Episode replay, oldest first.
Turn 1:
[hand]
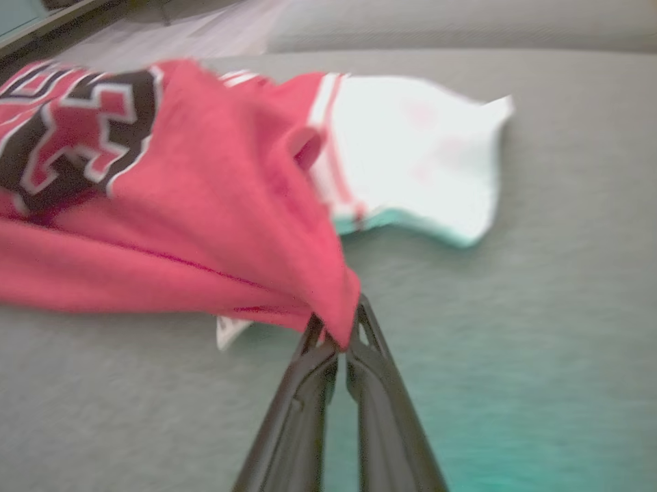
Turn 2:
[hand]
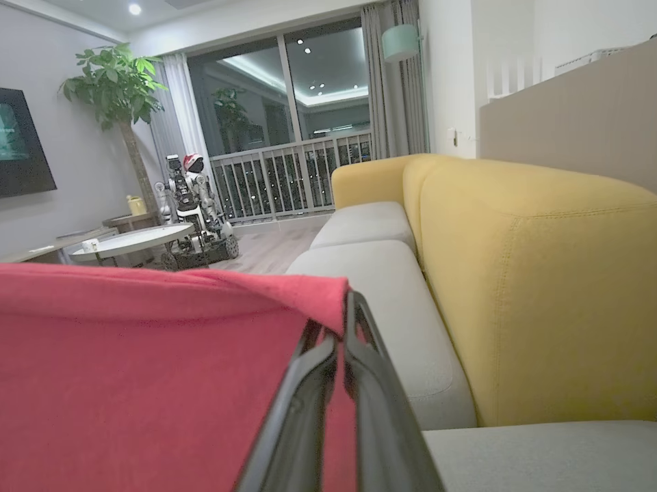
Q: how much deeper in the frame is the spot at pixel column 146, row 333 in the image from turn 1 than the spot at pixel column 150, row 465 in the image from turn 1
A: 30mm.
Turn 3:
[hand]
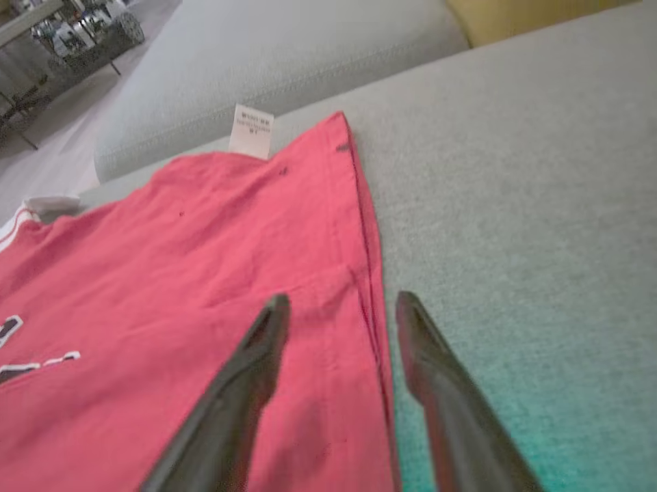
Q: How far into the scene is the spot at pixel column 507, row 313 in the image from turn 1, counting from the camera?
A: 140mm.
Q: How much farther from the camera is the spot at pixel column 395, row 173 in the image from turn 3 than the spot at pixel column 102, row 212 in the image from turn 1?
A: 27mm.
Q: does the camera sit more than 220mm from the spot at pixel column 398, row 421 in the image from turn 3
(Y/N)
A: N.
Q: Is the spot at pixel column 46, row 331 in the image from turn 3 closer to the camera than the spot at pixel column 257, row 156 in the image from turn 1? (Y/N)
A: N.
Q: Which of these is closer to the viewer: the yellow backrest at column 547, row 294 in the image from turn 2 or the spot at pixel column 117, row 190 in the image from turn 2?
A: The yellow backrest at column 547, row 294 in the image from turn 2.
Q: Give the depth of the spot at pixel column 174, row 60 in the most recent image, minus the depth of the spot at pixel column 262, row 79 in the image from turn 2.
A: -3091mm.
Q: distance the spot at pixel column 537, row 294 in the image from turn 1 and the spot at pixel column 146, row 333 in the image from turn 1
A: 173mm.
